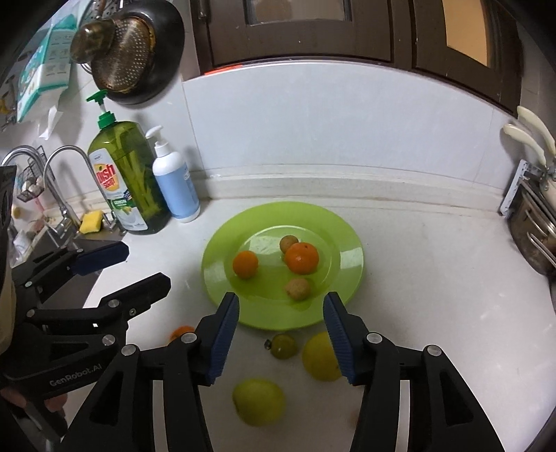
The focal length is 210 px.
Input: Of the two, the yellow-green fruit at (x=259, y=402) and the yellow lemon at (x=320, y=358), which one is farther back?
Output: the yellow lemon
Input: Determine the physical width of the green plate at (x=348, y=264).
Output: ~21.4 centimetres
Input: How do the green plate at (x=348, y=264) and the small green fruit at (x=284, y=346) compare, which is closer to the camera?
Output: the small green fruit
